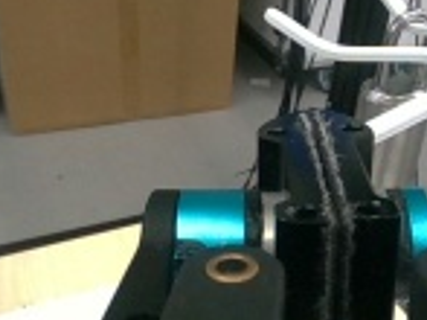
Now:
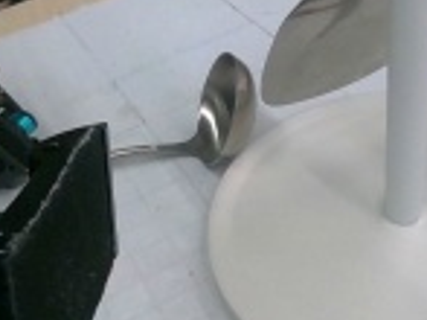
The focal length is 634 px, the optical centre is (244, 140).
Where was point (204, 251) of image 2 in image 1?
out of view
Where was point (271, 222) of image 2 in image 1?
out of view
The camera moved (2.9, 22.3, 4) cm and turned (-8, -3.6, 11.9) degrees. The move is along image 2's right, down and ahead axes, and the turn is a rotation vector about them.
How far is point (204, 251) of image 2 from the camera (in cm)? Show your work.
In image 1: out of view, so can't triangulate
Depth by eye ~ 34.5 cm
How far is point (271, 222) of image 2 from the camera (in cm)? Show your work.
In image 1: out of view, so can't triangulate
Depth by eye ~ 34.2 cm
